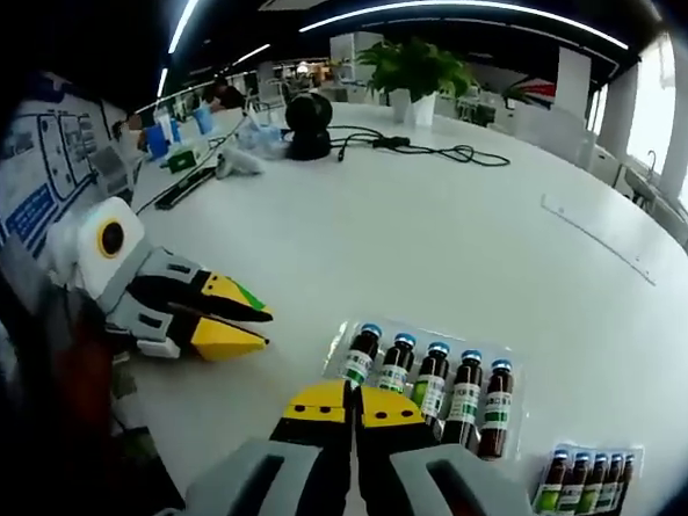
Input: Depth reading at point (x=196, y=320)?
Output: Roughly 136 mm from the viewpoint.
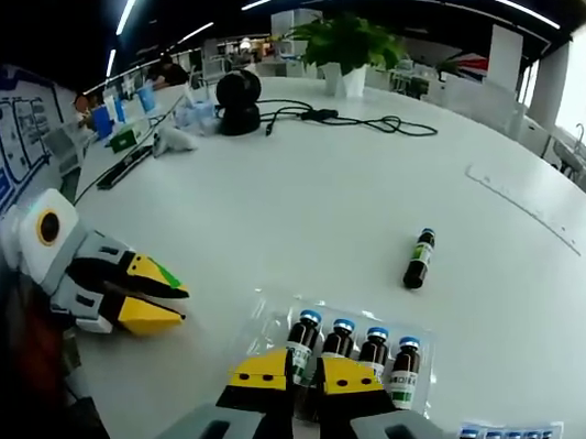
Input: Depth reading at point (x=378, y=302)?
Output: Roughly 171 mm from the viewpoint.
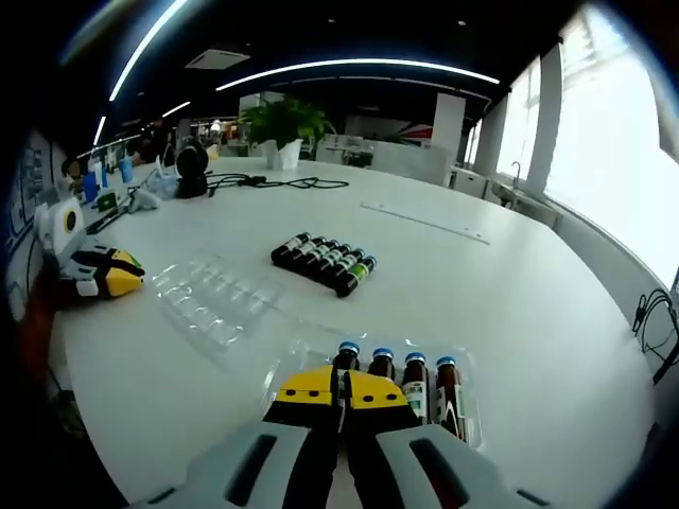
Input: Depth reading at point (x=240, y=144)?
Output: Roughly 3998 mm from the viewpoint.
